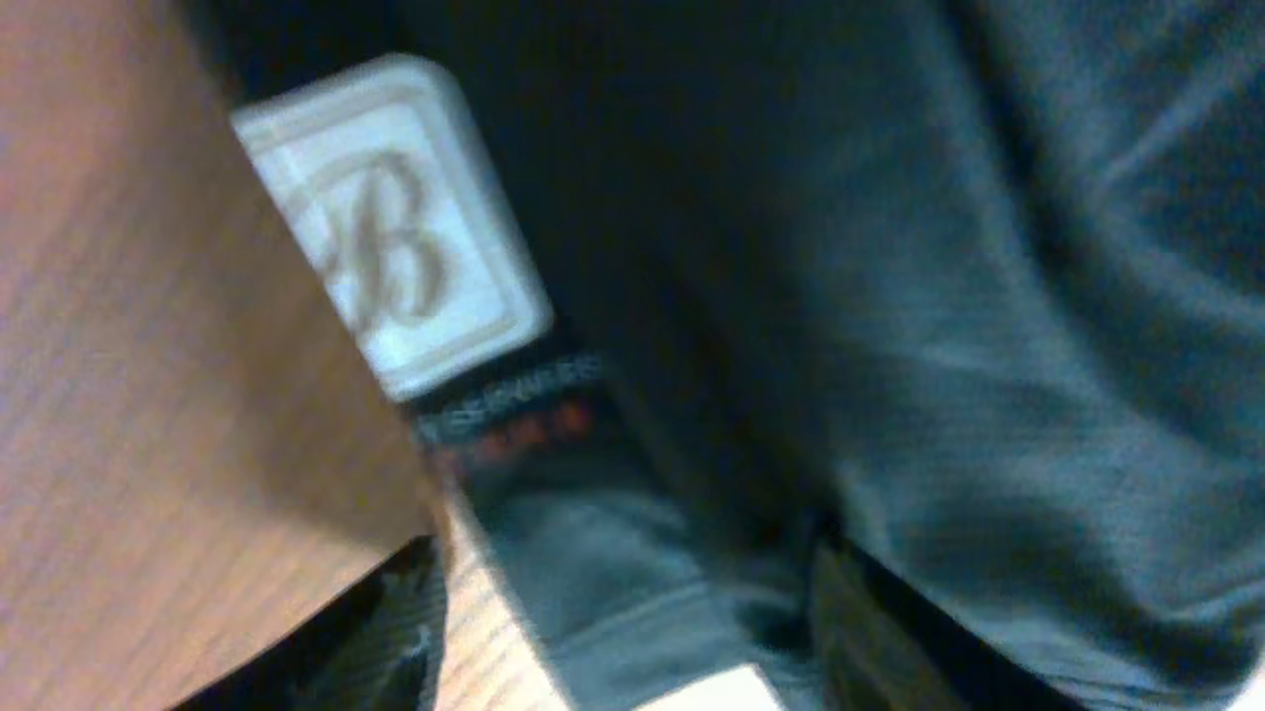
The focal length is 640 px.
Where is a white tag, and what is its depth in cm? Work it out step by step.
Position in the image: (362, 145)
Edges: (332, 78), (469, 368)
Span in pixels = √((469 − 332)² + (368 − 78)²) = 321 px
Actual span ≈ 3.8 cm
Distance = focal length × actual span ÷ span in pixels = 640 × 3.8 ÷ 321 = 7.6 cm
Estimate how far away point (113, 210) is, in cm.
8.0
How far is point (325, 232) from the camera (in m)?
0.078
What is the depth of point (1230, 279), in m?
0.087
